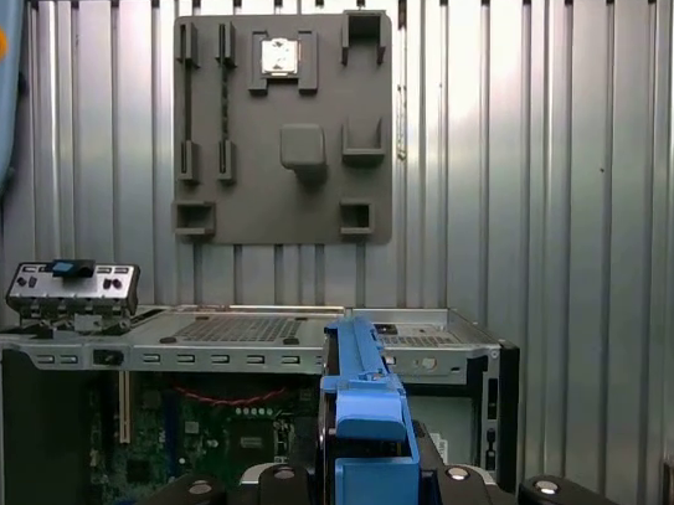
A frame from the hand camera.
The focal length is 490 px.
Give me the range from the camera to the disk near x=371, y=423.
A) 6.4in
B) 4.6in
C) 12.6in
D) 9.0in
B) 4.6in
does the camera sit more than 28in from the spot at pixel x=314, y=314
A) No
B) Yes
A) No
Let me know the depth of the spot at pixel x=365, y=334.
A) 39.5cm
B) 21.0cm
B) 21.0cm
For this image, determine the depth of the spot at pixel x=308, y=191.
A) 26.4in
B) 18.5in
B) 18.5in
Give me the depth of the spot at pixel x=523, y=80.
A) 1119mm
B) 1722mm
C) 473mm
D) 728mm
C) 473mm
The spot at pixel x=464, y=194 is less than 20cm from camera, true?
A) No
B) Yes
A) No
